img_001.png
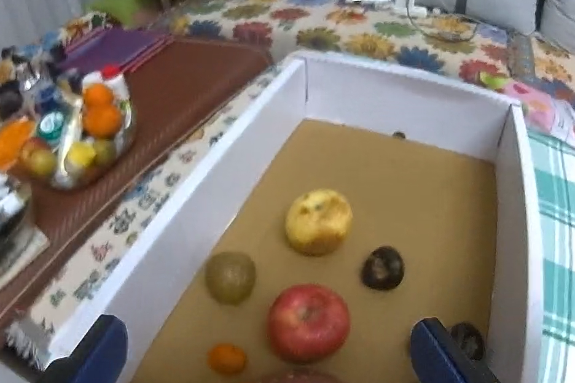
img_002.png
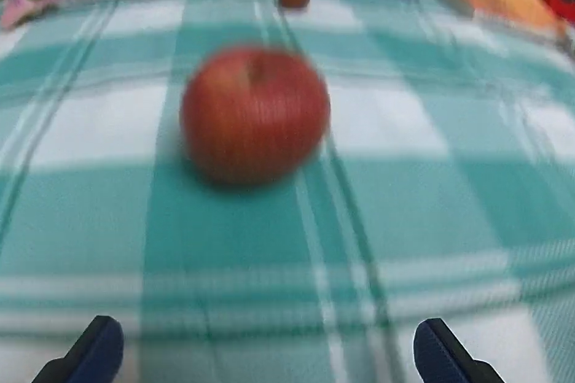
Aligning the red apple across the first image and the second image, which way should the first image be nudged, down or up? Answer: up
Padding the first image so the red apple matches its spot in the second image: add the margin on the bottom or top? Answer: bottom
